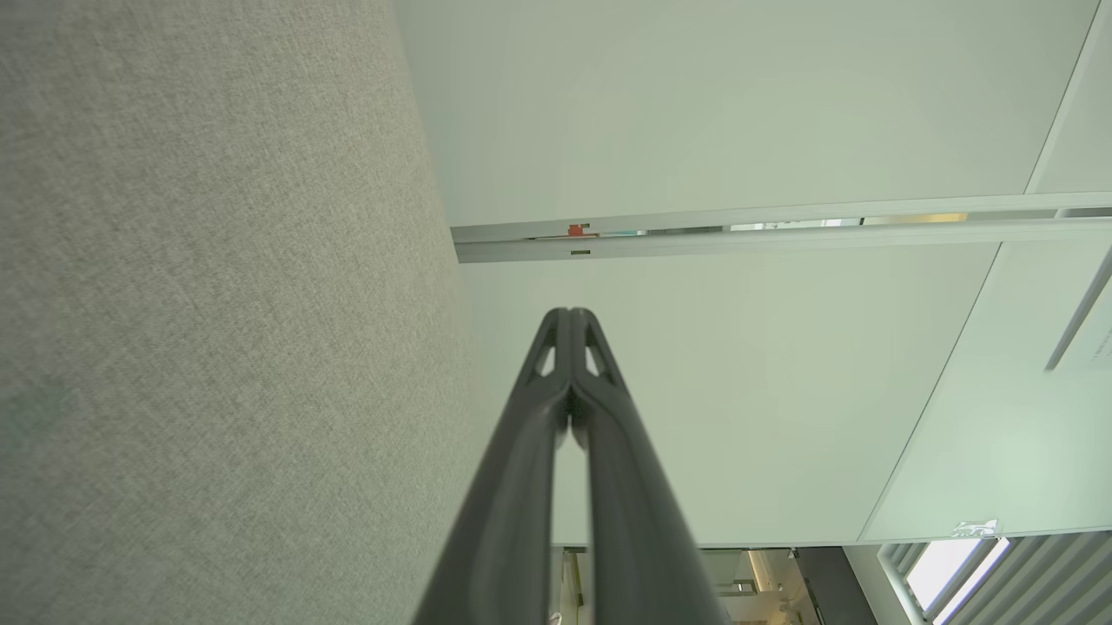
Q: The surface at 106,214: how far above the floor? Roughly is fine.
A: About 0 millimetres.
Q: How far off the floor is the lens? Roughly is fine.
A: About 149 millimetres.
